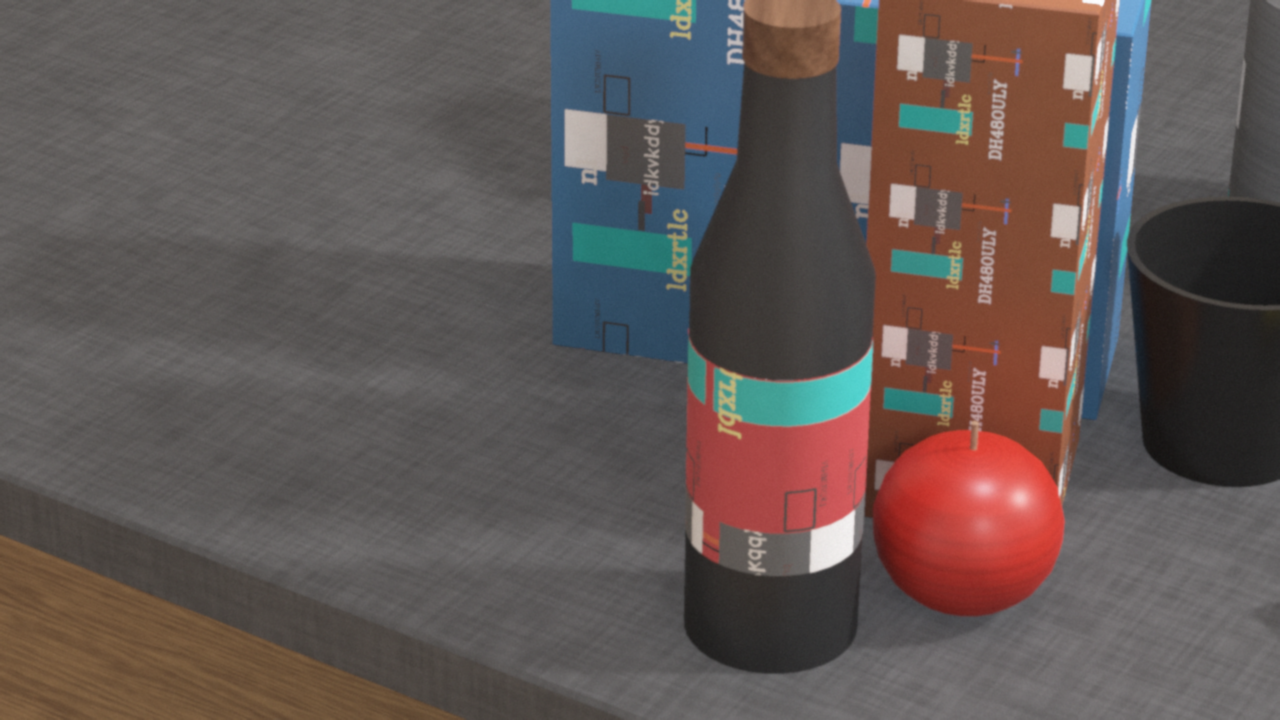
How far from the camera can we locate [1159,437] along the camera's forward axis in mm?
1179

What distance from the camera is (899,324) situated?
43.74 inches

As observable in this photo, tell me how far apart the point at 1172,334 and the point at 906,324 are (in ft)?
0.34

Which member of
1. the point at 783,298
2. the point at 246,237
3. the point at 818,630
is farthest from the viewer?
the point at 246,237

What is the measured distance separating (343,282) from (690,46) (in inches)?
8.08

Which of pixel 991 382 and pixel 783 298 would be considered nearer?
pixel 783 298

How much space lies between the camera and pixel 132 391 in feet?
4.03

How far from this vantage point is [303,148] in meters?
1.41

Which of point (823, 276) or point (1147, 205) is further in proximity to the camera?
point (1147, 205)

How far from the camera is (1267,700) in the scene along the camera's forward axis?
1.06 metres

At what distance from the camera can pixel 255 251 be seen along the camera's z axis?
4.347ft

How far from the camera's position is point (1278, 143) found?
128.9 centimetres

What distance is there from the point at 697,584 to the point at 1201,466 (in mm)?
215

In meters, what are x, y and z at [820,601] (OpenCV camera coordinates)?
(0.060, 0.080, 1.062)

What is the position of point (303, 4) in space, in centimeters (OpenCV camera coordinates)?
(-16.3, -17.2, 154.0)

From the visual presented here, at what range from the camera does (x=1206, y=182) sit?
138.6cm

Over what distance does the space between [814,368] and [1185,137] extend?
18.22 inches
